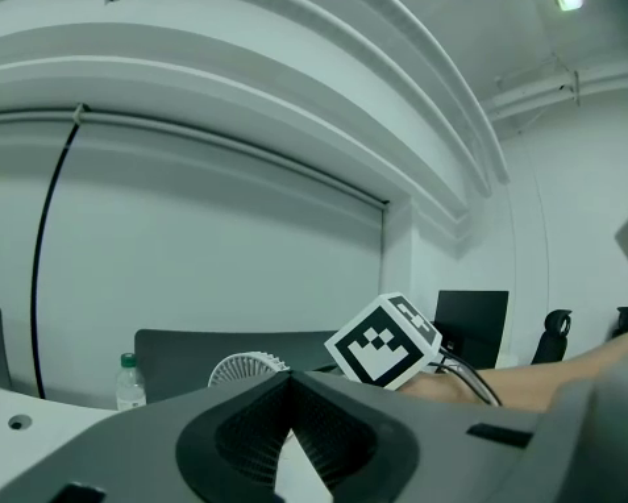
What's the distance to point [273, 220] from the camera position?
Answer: Depth: 89.5 centimeters.
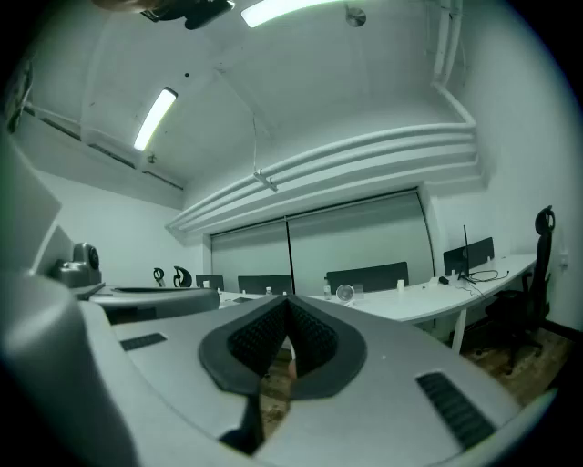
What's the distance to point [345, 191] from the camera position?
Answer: Depth: 147.1 centimeters.
